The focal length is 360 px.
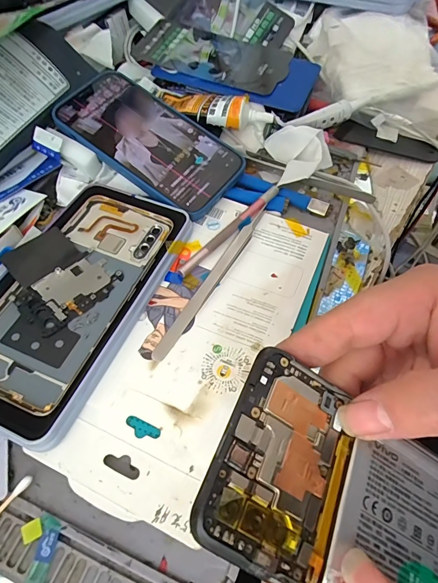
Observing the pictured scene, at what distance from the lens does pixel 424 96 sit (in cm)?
35.8

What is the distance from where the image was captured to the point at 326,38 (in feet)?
1.203

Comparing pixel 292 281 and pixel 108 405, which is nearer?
pixel 108 405

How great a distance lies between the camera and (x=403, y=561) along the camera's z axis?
13.3cm

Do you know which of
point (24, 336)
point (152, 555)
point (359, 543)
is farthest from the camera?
point (24, 336)

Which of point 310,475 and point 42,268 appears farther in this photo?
point 42,268

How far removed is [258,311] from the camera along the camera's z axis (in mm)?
252

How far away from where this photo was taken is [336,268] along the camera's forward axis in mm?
288

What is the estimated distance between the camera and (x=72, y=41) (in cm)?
38.3

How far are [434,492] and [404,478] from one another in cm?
1.7

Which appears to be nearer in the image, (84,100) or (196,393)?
(196,393)

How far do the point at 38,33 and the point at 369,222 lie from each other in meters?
0.335

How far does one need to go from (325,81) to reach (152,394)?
358mm

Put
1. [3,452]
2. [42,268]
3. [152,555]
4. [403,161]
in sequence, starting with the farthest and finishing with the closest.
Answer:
[403,161] → [42,268] → [3,452] → [152,555]

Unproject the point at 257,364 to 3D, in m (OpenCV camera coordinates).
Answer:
(0.015, 0.029, 0.141)

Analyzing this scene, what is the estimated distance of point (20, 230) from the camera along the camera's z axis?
28.0cm

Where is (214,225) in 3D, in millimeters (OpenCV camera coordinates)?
(-4, -55, 296)

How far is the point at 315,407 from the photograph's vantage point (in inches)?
5.65

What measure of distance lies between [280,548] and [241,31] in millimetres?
448

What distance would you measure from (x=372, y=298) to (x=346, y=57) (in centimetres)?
31.6

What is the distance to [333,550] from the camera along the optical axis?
0.124 meters

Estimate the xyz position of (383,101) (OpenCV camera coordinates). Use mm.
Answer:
(166, -191, 360)

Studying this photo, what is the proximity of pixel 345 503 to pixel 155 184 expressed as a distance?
0.832 feet
